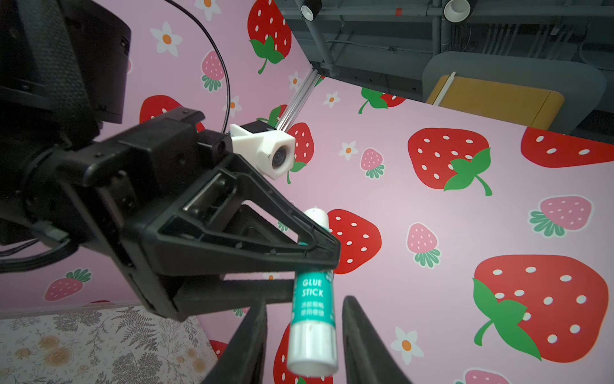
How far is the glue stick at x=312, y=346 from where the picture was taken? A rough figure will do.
3 inches

